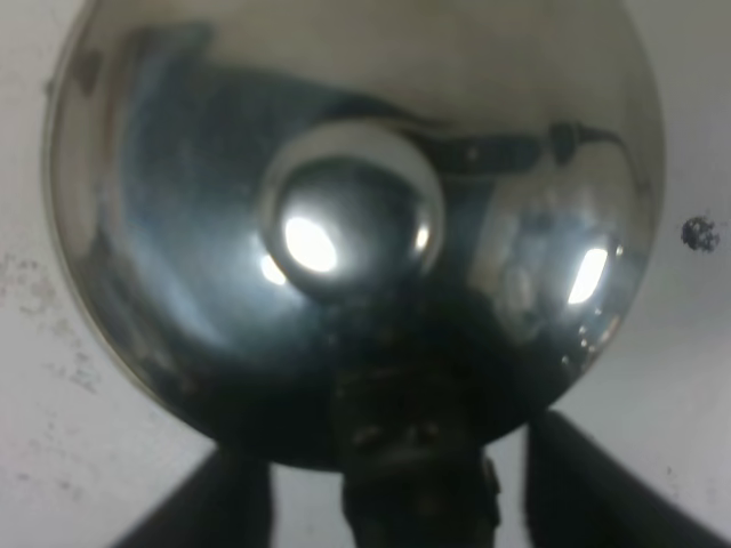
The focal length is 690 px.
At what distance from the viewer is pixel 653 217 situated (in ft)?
0.555

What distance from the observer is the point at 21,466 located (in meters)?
0.189

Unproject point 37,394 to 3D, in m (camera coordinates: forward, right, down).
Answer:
(0.185, -0.087, 0.031)

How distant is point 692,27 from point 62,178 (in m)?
0.156

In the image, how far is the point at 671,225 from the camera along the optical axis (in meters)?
0.170

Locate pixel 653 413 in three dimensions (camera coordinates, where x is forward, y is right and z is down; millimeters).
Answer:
(177, 74, 35)

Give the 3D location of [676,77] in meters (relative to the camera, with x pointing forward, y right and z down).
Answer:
(0.165, 0.074, -0.048)

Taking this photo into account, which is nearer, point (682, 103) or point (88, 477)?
point (682, 103)

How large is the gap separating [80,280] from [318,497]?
0.084 meters

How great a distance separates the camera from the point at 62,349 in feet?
0.601

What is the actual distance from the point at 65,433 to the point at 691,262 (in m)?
0.168

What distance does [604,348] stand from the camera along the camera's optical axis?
0.572 feet

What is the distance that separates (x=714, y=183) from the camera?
0.168 metres

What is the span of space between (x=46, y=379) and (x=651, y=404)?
0.158m

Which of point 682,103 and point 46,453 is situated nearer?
point 682,103

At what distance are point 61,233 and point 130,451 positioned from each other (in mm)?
60

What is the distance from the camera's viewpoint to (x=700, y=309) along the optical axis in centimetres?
17.3

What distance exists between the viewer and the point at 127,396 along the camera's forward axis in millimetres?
184

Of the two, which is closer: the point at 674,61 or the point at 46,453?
the point at 674,61

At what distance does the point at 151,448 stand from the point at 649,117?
15.2 cm

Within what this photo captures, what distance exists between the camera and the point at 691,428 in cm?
17.7
